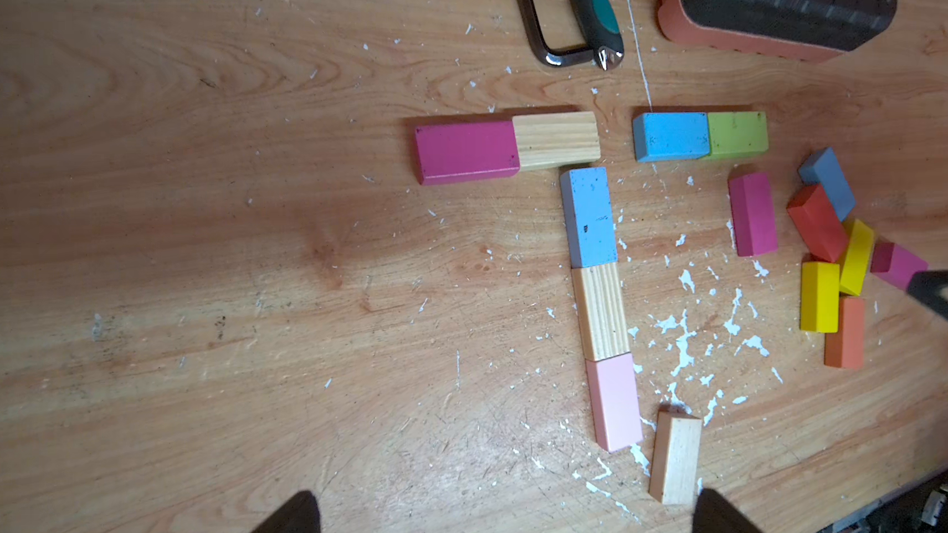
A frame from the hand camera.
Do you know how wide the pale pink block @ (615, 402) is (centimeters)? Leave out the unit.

3.3

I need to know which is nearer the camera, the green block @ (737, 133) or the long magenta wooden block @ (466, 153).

long magenta wooden block

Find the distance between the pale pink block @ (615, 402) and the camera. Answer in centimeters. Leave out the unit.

25.4

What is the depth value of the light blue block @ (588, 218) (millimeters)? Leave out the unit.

247

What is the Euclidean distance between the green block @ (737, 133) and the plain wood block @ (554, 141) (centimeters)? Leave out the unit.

15.9

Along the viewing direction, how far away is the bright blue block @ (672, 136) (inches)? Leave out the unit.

10.6

